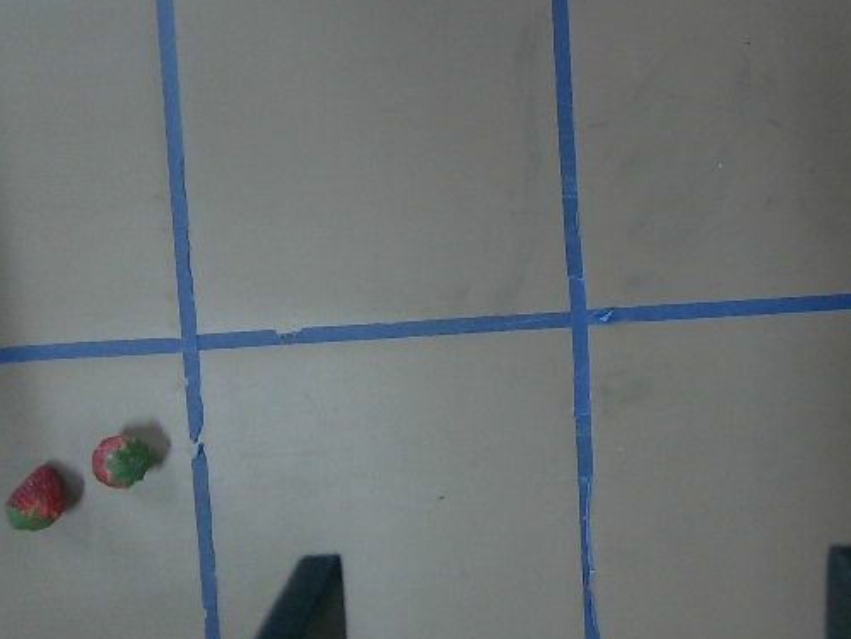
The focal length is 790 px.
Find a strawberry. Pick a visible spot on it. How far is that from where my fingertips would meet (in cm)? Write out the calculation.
Where the fingertips would meet: at (580, 568), depth ≈ 16.0 cm
Strawberry: at (36, 503), depth ≈ 47.4 cm
Ahead = object depth − fingertip depth = 47.4 − 16.0 = 31.4 cm
Right of the fingertips ≈ -30.2 cm
Down from the fingertips ≈ 7.4 cm
Distance = √(ahead² + right² + down²) = √(31.4² + (-30.2)² + 7.4²) = 44.2 cm
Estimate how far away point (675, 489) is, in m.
0.501
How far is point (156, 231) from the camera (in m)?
0.489
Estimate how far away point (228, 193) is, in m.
0.488
